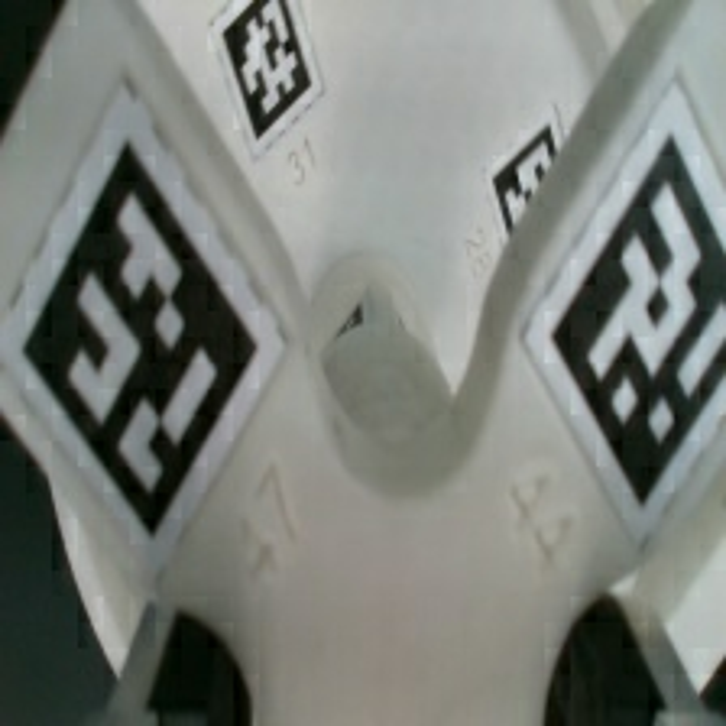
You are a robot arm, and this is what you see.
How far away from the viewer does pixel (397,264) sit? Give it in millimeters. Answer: 139 millimeters
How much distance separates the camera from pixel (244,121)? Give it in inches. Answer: 5.4 inches
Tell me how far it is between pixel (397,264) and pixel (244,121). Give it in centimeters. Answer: 4.6 centimeters
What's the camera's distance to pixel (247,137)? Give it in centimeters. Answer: 13.7 centimeters
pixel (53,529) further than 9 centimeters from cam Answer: yes
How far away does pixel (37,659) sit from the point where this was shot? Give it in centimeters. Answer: 19.0 centimeters
